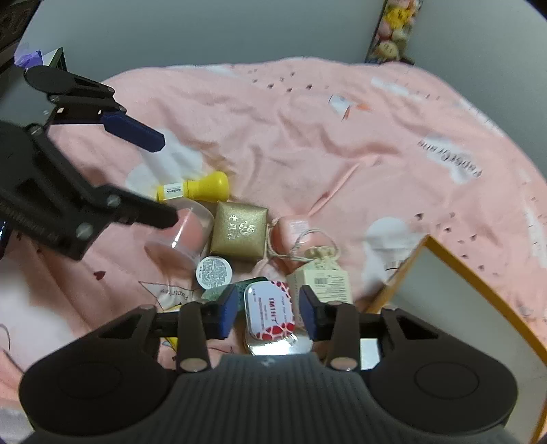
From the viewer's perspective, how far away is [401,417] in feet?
0.11

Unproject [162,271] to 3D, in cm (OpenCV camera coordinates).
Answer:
(-11.8, 4.6, 26.6)

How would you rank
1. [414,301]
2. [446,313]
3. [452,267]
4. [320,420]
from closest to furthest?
[320,420], [452,267], [446,313], [414,301]

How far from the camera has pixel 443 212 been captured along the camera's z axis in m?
0.34

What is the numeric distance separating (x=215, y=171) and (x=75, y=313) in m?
0.22

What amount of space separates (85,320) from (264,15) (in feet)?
5.03

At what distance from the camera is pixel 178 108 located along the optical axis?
11.01 inches

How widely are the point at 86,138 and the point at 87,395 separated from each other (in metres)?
0.28

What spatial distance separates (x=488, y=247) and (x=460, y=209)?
0.316 ft

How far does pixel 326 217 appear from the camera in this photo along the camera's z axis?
32.8 centimetres

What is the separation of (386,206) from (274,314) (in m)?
0.21

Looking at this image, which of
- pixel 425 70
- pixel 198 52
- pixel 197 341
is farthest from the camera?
pixel 425 70

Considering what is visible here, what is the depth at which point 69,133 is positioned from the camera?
20.6cm

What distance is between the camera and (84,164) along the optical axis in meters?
0.21

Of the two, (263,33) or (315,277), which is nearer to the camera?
(315,277)

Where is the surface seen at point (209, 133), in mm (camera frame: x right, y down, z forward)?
(-73, -119, 294)

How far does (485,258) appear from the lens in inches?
12.54

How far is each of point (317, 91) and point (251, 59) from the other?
1078 millimetres

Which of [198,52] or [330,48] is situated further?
[330,48]

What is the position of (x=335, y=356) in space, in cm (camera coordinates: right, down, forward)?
(1.8, 3.4, 6.2)

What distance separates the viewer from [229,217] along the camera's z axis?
0.28 metres

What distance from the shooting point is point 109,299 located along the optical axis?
0.21 m

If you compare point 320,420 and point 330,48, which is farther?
point 330,48
